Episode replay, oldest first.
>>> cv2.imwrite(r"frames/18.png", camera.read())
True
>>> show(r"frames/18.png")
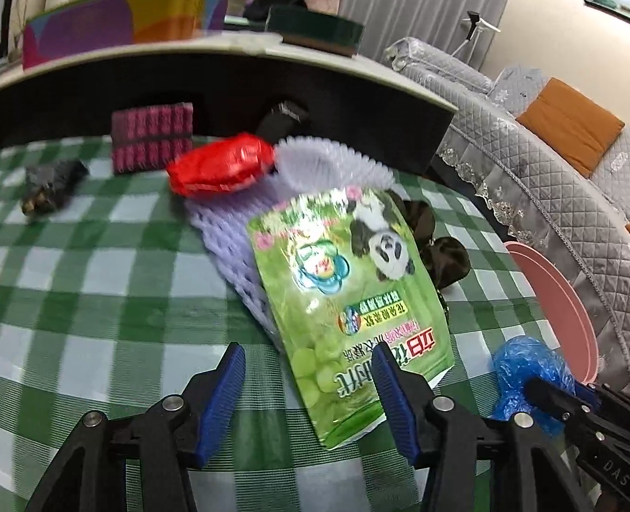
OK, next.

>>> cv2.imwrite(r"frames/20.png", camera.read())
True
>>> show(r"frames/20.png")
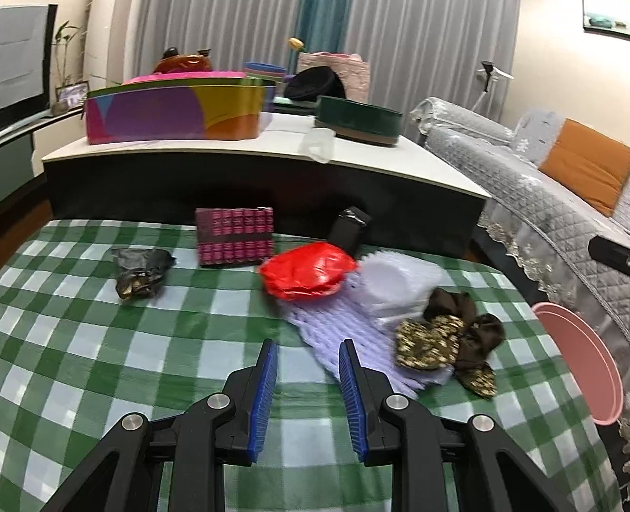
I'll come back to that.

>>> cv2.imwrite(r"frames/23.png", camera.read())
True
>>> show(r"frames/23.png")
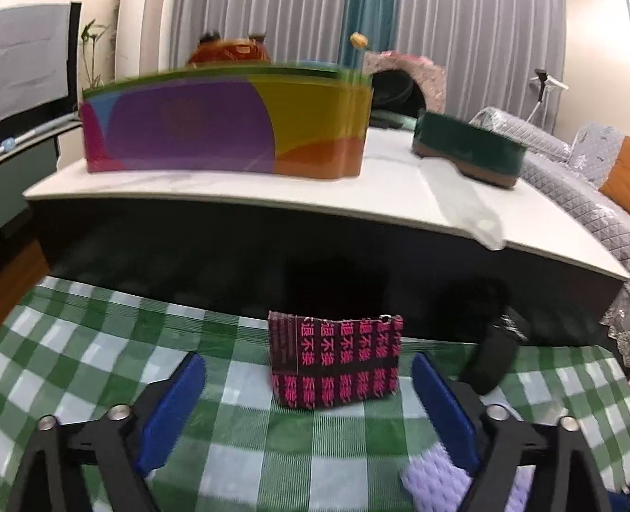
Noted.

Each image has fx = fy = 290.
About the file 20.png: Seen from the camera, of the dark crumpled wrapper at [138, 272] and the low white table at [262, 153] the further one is the low white table.
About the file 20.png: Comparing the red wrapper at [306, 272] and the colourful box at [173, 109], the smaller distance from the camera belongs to the red wrapper.
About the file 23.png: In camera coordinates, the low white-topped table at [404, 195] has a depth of 18.2 centimetres.
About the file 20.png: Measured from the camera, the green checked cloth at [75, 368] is 14.5 centimetres away.
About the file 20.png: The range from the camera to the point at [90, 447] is 10.4 centimetres.
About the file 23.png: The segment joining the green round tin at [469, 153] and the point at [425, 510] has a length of 30.4 centimetres.
